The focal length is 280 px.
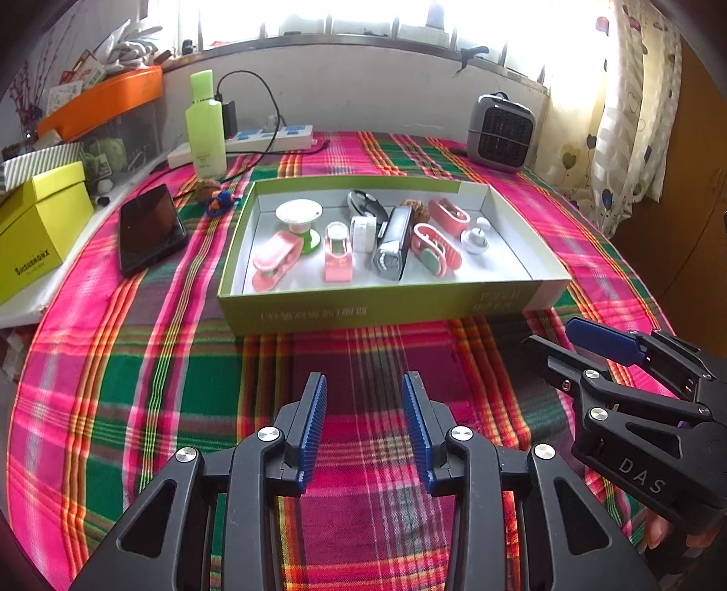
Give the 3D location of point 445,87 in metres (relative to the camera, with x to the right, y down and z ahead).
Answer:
(0.185, -0.501, 0.469)

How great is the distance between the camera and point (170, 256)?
20.3cm

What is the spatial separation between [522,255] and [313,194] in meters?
0.201

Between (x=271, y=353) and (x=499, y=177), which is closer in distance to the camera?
(x=271, y=353)

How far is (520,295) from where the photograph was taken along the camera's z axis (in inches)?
6.68

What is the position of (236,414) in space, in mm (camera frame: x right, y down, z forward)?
(-67, 55, 129)

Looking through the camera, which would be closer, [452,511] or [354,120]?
[452,511]

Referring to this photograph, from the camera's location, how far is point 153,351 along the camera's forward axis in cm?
14.5

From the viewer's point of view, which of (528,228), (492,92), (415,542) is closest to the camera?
(415,542)

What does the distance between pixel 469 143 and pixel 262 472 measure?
507 mm

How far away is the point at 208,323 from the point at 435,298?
0.144 m

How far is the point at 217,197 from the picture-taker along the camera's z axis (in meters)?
0.235

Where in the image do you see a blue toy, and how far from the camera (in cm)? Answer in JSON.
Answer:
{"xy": [216, 197], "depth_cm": 23.5}

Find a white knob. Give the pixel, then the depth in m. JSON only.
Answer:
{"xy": [475, 236], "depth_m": 0.217}

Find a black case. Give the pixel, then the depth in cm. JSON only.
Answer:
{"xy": [392, 245], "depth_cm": 18.1}

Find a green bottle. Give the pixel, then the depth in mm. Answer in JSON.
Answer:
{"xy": [205, 127], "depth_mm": 249}

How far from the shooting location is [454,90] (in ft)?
1.556

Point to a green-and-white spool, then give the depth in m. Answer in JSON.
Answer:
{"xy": [299, 218], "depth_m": 0.186}

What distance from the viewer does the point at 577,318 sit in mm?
140

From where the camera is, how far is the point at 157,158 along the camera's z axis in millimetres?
408

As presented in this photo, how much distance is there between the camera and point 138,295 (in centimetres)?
17.3

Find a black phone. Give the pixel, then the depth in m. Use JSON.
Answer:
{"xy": [150, 227], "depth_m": 0.214}

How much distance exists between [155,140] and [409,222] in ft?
1.986
